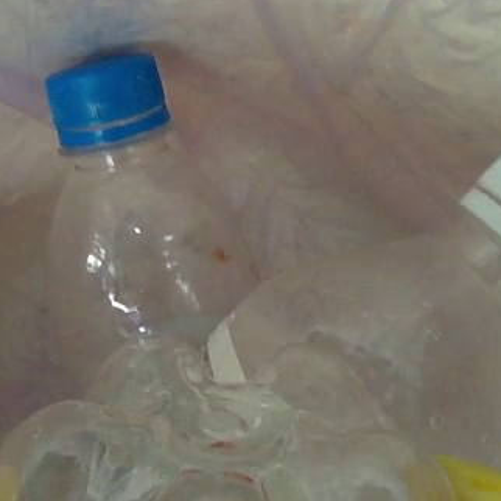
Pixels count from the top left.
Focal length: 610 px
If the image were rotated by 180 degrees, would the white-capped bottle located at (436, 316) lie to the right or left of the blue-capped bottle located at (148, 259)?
left
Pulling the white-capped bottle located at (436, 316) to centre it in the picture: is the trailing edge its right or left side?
right
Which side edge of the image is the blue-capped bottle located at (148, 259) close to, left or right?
left
